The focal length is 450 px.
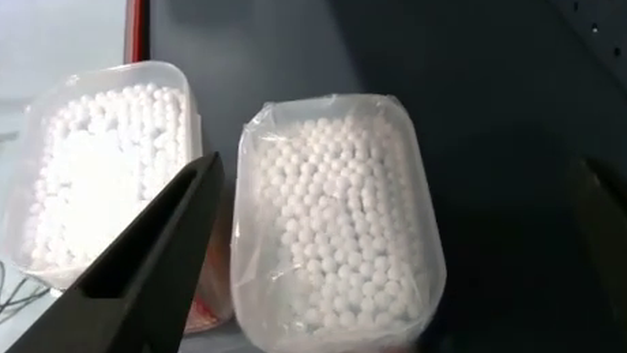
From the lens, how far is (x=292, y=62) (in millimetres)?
313

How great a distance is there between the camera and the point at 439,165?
24.8 cm

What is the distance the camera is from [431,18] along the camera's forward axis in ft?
1.066

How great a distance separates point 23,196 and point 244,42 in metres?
0.199

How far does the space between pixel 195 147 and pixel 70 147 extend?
47mm

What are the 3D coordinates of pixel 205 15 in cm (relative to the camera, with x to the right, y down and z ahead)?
(-8.1, -12.1, 35.2)

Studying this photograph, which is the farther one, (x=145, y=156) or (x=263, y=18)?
(x=263, y=18)

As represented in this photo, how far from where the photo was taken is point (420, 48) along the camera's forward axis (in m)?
0.307

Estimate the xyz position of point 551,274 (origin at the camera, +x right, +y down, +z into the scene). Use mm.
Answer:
(111, 46, 201)

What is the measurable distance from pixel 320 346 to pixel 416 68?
223 millimetres

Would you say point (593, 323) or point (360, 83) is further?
point (360, 83)

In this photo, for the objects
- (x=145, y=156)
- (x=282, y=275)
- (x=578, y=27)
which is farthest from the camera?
(x=578, y=27)

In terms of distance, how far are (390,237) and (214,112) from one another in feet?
0.618

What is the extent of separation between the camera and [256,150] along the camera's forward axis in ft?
0.507

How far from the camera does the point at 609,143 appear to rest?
0.785 ft

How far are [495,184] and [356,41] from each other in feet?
0.480

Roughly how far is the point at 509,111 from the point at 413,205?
0.518 ft

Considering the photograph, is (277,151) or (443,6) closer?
(277,151)

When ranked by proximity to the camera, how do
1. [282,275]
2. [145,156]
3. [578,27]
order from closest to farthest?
[282,275]
[145,156]
[578,27]

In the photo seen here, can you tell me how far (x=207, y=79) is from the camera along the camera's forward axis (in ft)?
1.013

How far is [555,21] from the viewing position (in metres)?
0.303

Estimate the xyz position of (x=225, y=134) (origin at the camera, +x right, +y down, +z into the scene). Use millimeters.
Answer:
(-52, -25, 279)

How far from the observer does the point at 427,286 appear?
127 mm
